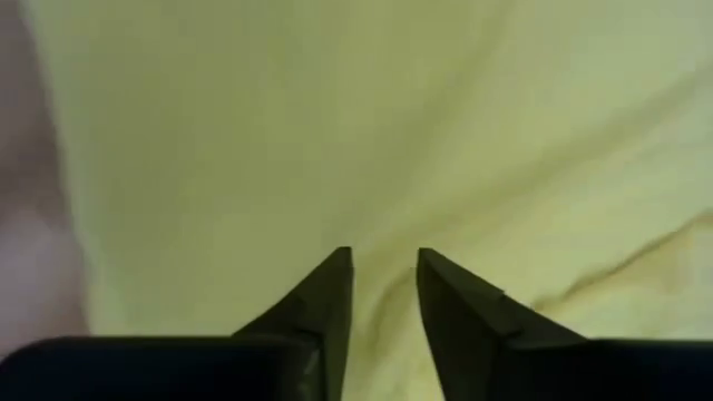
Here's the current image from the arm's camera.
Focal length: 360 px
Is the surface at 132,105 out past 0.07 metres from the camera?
yes
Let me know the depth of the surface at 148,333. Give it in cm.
around 13.4 centimetres
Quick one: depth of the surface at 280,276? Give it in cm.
around 14.4 centimetres
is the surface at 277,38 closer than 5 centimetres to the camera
no
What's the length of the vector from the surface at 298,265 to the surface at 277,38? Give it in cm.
around 8.3 centimetres
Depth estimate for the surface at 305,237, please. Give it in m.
around 0.141 metres
